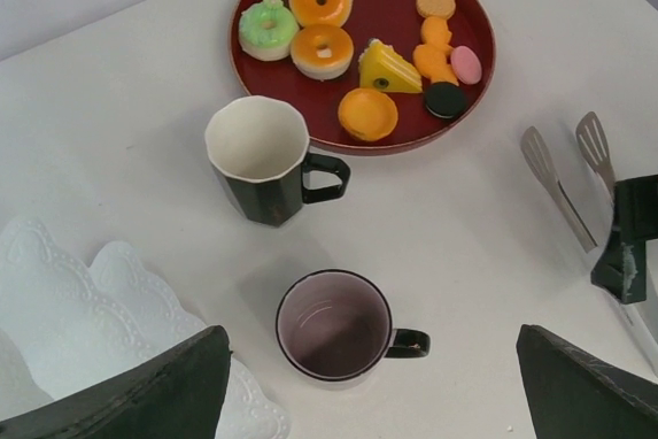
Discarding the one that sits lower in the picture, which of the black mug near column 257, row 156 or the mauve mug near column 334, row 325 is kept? the black mug
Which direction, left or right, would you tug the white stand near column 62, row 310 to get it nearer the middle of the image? right
